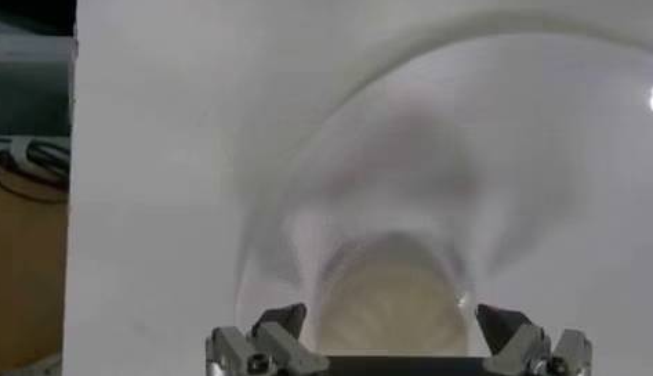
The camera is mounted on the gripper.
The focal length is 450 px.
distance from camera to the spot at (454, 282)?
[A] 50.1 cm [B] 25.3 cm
B

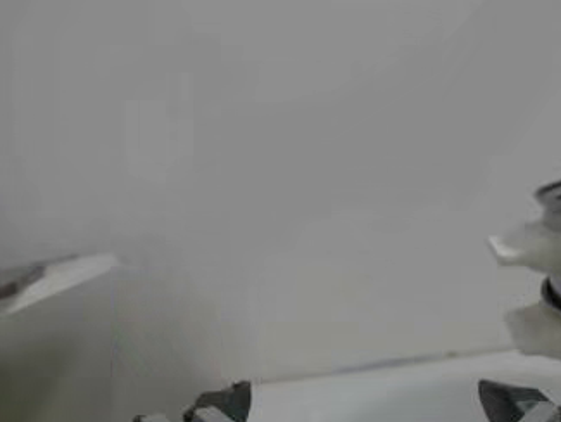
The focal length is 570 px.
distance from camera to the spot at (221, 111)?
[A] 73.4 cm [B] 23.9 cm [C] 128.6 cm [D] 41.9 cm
A

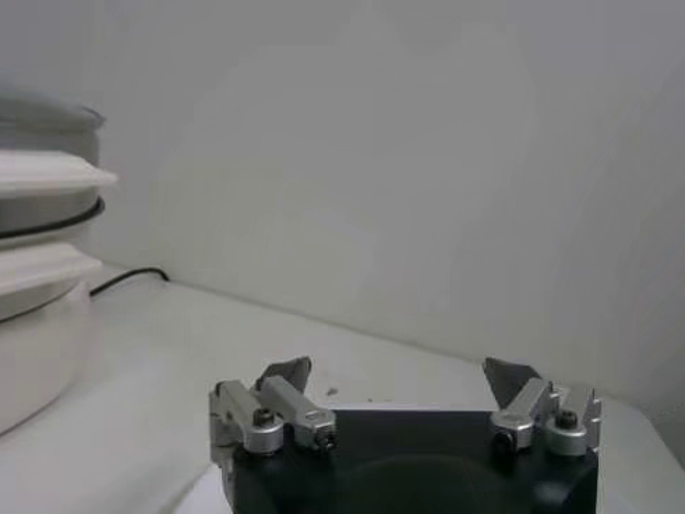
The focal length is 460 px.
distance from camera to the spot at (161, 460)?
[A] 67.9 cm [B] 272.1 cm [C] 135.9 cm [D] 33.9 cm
D

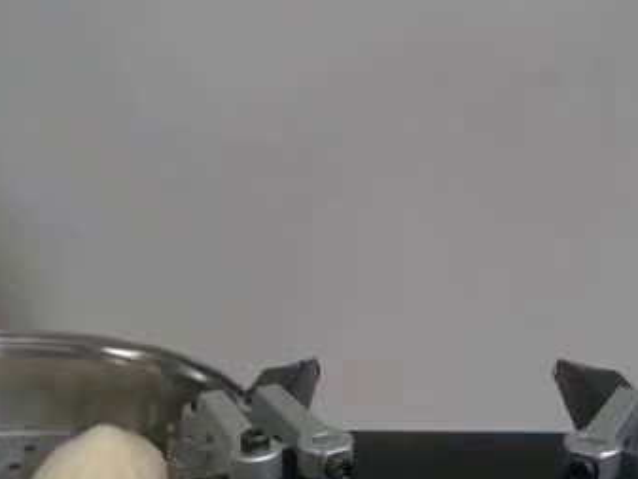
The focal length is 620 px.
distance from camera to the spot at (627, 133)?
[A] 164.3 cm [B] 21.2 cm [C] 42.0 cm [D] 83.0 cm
C

